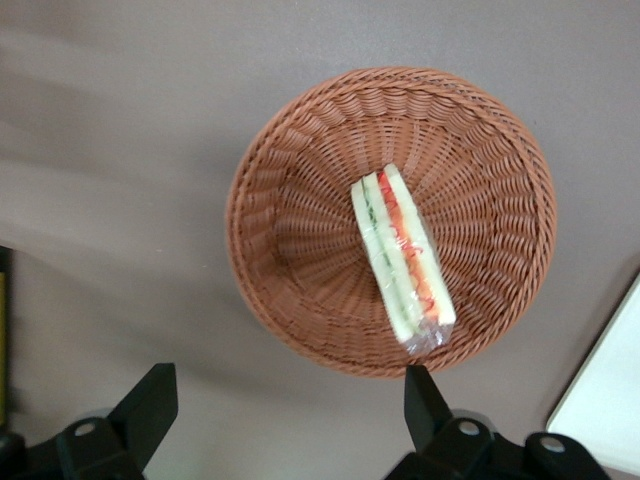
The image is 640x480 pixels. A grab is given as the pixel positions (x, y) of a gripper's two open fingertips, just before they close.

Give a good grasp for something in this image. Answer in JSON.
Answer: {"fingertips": [[367, 303], [453, 259]]}

